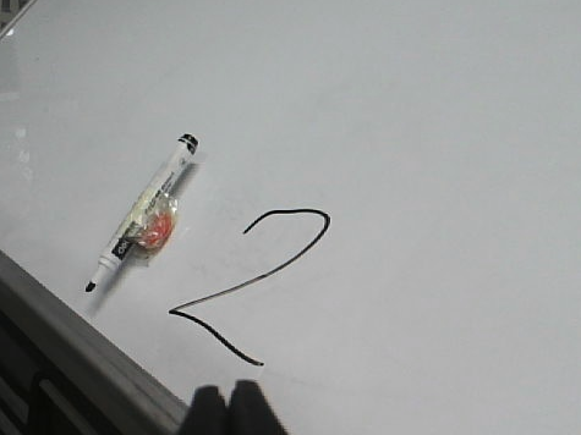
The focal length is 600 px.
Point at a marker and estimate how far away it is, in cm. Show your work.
Pixel: (169, 174)
Edges: (88, 291), (192, 137)
Size in the image = √((192 − 88)² + (291 − 137)²) = 186 px
True size ≈ 13.5 cm
Depth = focal length × true size / size in the image = 600 × 13.5 / 186 = 43.5 cm
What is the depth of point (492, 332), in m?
0.28
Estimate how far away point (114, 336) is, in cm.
40.6
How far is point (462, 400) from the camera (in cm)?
27.3
